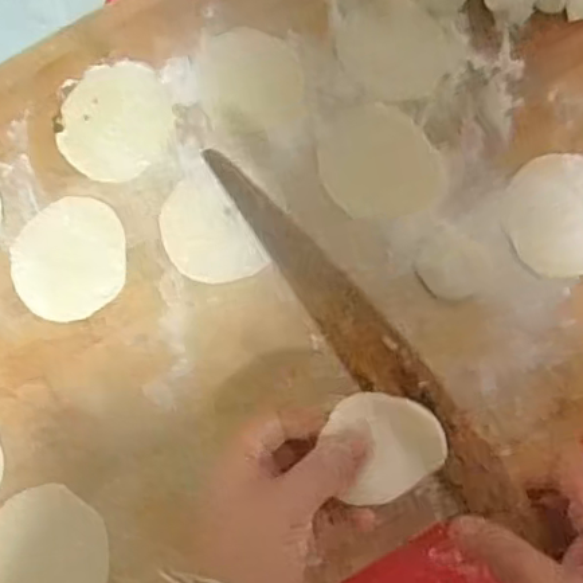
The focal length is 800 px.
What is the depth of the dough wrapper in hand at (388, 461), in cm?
37.1
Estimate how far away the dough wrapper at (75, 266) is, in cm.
47.8
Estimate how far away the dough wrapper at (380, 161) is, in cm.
48.0
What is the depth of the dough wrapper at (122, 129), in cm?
49.1
